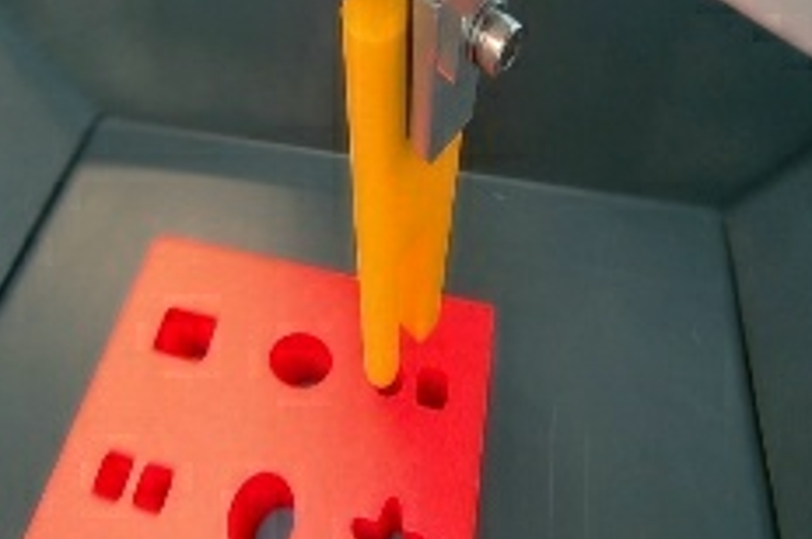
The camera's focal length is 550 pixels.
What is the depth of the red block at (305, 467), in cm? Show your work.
True size ≈ 22.8 cm
Edges: (65, 447), (476, 482)
Size in the image = √((476 - 65)² + (482 - 447)²) = 412 px
Distance from the camera = focal length × true size / size in the image = 550 × 22.8 / 412 = 30.4 cm
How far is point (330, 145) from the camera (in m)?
0.460
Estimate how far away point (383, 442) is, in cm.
29.6
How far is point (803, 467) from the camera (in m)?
0.303
